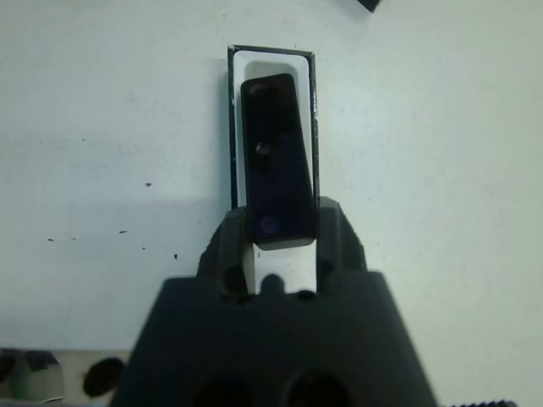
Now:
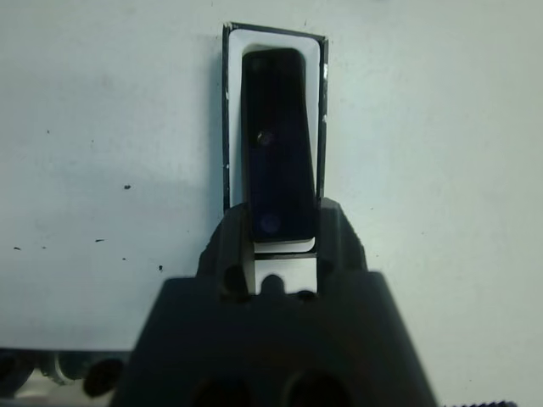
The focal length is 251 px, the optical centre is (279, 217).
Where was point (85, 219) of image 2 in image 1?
[110, 213]
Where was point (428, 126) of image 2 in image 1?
[413, 125]
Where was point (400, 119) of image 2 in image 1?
[387, 120]
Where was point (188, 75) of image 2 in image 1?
[199, 91]
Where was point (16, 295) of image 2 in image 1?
[44, 284]
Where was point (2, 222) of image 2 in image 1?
[38, 217]
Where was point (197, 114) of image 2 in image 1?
[207, 122]
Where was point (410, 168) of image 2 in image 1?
[400, 162]
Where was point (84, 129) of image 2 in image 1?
[112, 137]
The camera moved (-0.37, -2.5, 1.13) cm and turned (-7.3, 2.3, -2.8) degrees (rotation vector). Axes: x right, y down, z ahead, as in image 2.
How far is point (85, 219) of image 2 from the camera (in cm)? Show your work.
Match in image 1: (110, 213)
Lens distortion: small
Corrected for the turn = (110, 213) rotated by (7.3, -2.3, 2.8) degrees = (94, 171)
Shift in y = 171 - 219 = -48 px
Pixels from centre = 171 - 217 = -46 px
Depth = (focal length * move down - pixels from centre * move ahead) / shift = (251 * (-2.5) - (-46) * 1.13) / (-48) = (-627.5 - (-51.98)) / (-48) = -575.52 / (-48) = 12.0 cm
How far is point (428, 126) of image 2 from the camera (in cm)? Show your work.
Match in image 1: (413, 125)
Lens distortion: small
Corrected for the turn = (413, 125) rotated by (7.3, -2.3, 2.8) degrees = (412, 96)
Shift in y = 96 - 126 = -30 px
Pixels from centre = 96 - 217 = -121 px
Depth = (focal length * move down - pixels from centre * move ahead) / shift = (251 * (-2.5) - (-121) * 1.13) / (-30) = (-627.5 - (-136.73)) / (-30) = -490.77 / (-30) = 16.4 cm
